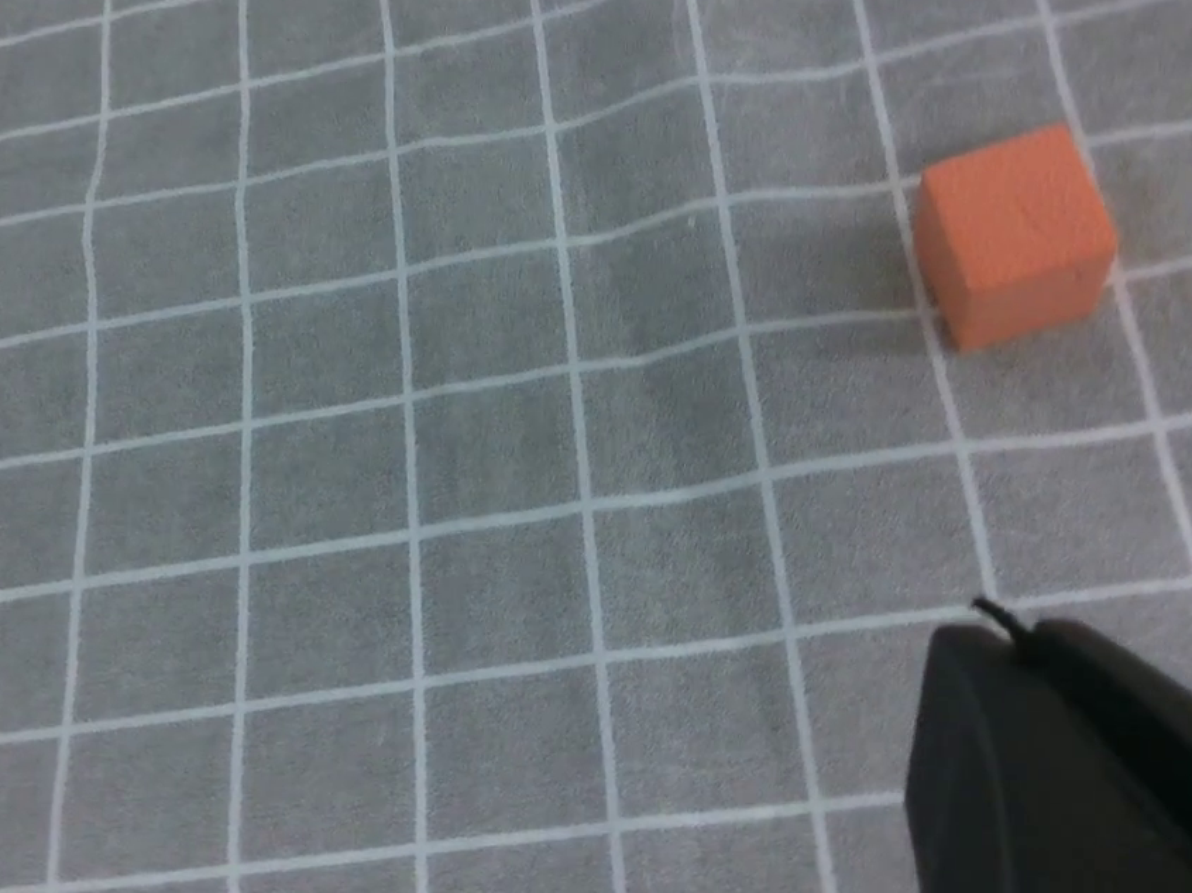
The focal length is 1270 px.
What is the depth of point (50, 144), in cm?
41.8
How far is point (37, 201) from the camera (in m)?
0.411
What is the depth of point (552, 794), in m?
0.311
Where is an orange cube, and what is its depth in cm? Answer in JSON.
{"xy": [1012, 217], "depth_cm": 30.4}
